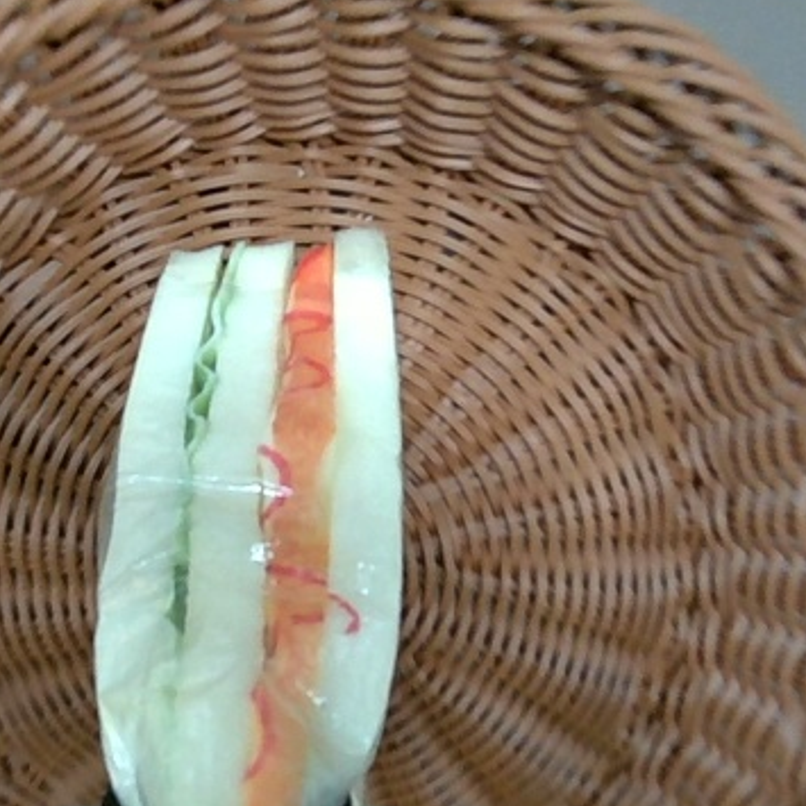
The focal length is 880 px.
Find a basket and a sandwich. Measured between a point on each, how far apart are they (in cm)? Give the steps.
Basket: at (643, 457), depth ≈ 23.6 cm
Sandwich: at (250, 616), depth ≈ 14.5 cm
Offset in the image plane ≈ 10.4 cm
Depth offset = 23.6 - 14.5 = 9.1 cm
Total distance = √(offset in the image plane² + depth offset²) = √(10.4² + 9.1²) = 13.8 cm
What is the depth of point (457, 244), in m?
0.23
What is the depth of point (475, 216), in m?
0.23
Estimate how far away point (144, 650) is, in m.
0.14
